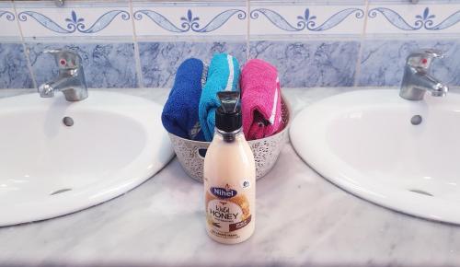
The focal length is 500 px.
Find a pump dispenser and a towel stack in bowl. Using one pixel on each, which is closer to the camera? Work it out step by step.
Pump dispenser: pixel (229, 176), depth: about 69.8 cm
Towel stack in bowl: pixel (205, 102), depth: about 79.9 cm
Depths: 69.8 < 79.9
Closer: pump dispenser
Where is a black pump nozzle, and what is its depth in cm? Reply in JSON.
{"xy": [228, 112], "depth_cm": 68.5}
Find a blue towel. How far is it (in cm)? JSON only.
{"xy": [214, 85], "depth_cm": 83.9}
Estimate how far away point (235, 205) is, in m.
0.708
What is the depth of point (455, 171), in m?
1.083
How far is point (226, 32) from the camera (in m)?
1.145
